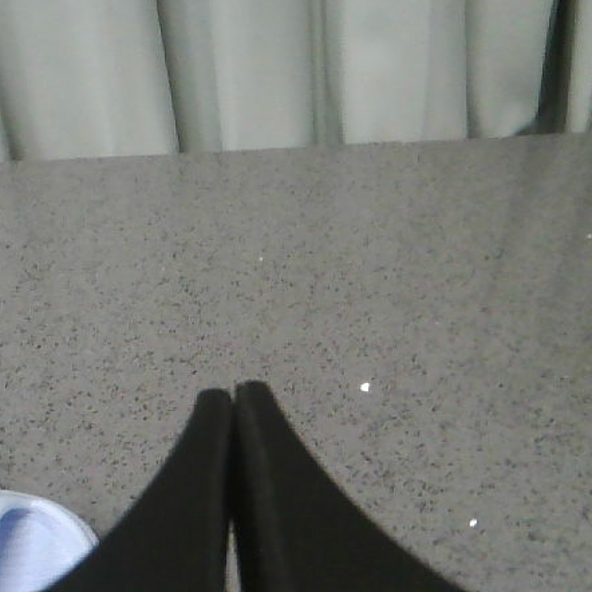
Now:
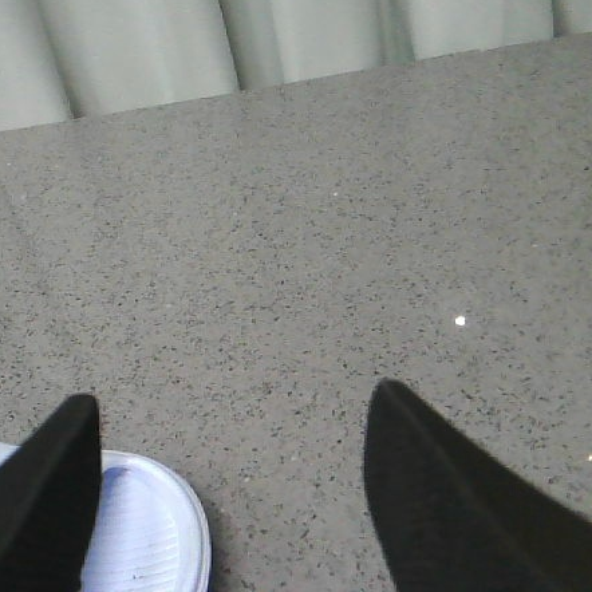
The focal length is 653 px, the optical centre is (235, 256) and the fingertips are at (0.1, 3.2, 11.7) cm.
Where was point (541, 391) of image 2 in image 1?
[433, 458]
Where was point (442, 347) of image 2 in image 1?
[347, 410]
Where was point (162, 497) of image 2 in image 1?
[64, 541]
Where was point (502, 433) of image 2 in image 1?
[395, 494]
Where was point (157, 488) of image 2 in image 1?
[59, 532]
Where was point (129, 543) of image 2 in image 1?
[27, 585]
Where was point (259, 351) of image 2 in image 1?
[174, 402]
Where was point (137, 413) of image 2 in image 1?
[45, 456]
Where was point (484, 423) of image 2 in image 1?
[379, 485]
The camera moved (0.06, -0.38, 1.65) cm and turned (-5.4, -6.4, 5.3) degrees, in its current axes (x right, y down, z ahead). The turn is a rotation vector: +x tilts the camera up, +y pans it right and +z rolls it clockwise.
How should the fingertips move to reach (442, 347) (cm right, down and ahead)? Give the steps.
Match in image 1: (347, 410)
Lens distortion: small, but the parallax is too slight for a reliable depth
Estimated depth ≈ 34.4 cm
Right of the camera = (x - centre x) · depth / focal length = (442 - 235) · 34.4 / 653 = 10.9 cm
Down from the camera = (y - centre y) · depth / focal length = (347 - 256) · 34.4 / 653 = 4.8 cm
From the fingertips = (right, down, depth) - fingertips = (10.9, 4.8, 34.4) - (0.1, 3.2, 11.7) = (10.8, 1.6, 22.7) cm
Between the fingers? no
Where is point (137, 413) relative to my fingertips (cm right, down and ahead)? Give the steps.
Match in image 1: (45, 456)
Lens distortion: small
Corrected for the turn = (45, 456) rotated by (5.4, 6.4, -5.3) degrees = (141, 399)
Shift in y = 399 - 413 = -14 px
Pixels from centre = 399 - 256 = 143 px
Depth = (focal length · move down - pixels from centre · move ahead) / shift = (653 · (-0.38) - 143 · 1.65) / (-14) = (-248.14 - 235.95) / (-14) = -484.09 / (-14) = 34.6 cm
Right of the camera = (x - centre x) · depth / focal length = (137 - 235) · 34.6 / 653 = -5.2 cm
Down from the camera = (y - centre y) · depth / focal length = (413 - 256) · 34.6 / 653 = 8.3 cm
From the fingertips = (right, down, depth) - fingertips = (-5.2, 8.3, 34.6) - (0.1, 3.2, 11.7) = (-5.3, 5.1, 22.9) cm
Between the fingers? no
